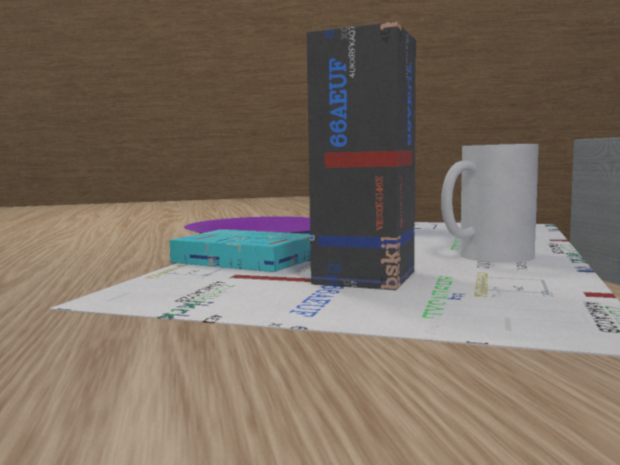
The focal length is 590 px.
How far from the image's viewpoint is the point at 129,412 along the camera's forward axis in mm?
244

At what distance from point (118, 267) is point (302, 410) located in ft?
1.263

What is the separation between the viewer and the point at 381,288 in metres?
0.462

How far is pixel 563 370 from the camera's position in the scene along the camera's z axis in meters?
0.292

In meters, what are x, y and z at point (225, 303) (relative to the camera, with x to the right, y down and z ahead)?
(-0.062, 0.051, 0.425)

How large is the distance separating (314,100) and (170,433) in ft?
0.996

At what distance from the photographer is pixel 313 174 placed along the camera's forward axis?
47.0cm

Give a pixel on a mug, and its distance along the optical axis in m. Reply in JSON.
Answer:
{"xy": [494, 202], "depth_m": 0.565}

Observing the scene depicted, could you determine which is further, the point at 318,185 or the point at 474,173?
the point at 474,173

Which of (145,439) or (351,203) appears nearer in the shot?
(145,439)

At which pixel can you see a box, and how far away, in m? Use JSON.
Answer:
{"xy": [362, 155], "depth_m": 0.454}

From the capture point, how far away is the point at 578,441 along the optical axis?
0.726ft

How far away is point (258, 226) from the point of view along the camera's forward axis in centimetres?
83.1

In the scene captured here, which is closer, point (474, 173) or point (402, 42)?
point (402, 42)

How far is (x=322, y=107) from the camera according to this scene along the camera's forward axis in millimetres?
460

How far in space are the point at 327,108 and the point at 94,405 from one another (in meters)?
0.291

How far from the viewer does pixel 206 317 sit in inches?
15.21

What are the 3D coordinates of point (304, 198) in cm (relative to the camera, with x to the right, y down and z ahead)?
(-1.6, -8.5, 148.3)
